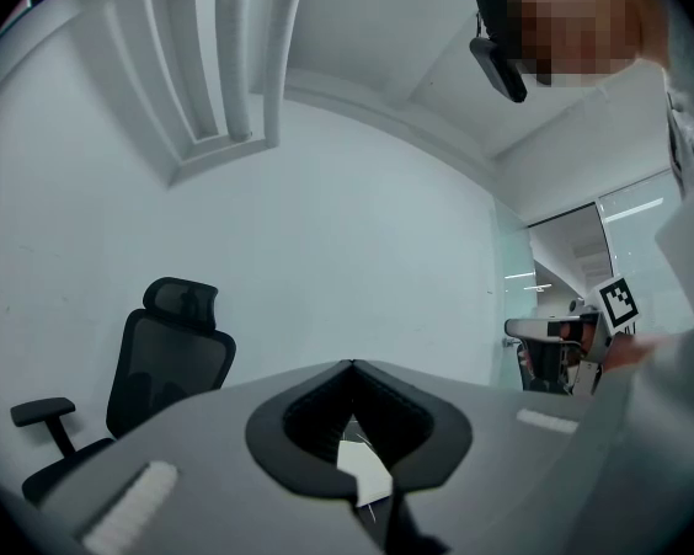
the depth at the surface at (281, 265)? ~89.0 cm
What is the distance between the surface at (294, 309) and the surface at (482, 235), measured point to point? ~164.7 cm
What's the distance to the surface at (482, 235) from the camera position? ~140.2 cm
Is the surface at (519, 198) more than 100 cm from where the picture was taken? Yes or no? yes
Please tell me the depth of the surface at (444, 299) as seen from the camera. ~115.6 cm
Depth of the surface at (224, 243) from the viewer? ~81.9 cm
